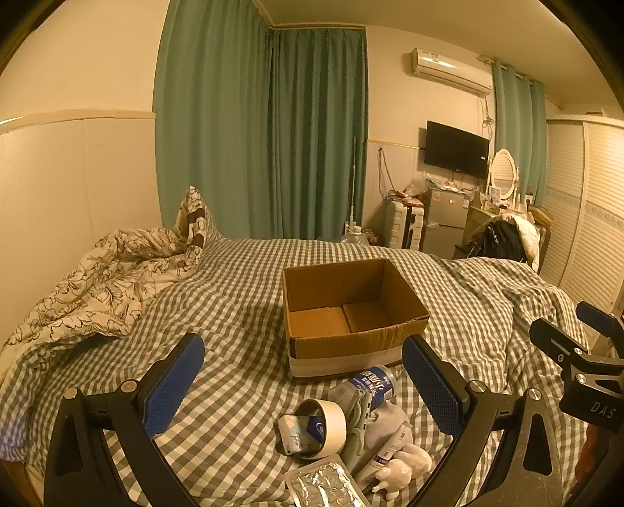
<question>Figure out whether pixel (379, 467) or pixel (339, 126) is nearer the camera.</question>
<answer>pixel (379, 467)</answer>
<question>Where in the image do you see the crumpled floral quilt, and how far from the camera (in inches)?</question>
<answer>(98, 284), 17.3 in</answer>
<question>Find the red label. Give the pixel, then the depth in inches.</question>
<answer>Red label not found</answer>
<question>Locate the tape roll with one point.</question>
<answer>(335, 429)</answer>
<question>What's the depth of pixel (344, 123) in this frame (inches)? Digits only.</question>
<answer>76.7</answer>
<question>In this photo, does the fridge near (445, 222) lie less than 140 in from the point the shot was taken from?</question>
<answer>Yep</answer>
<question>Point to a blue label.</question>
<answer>(370, 384)</answer>
